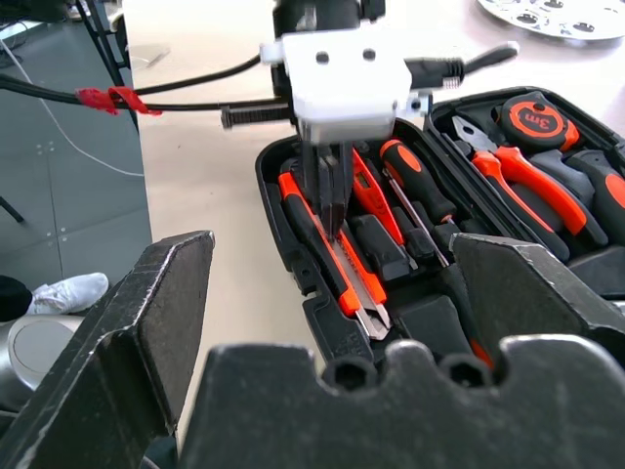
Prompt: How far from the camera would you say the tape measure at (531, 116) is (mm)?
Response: Around 324 millimetres.

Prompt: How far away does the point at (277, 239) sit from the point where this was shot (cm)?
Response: It's about 24.9 centimetres away.

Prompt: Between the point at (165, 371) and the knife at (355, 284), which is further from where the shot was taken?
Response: It's the knife at (355, 284).

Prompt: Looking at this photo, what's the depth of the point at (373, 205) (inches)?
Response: It's 10.9 inches away.

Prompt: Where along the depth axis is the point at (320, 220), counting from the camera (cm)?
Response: Approximately 25.3 centimetres.

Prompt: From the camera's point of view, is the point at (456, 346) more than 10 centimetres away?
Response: yes

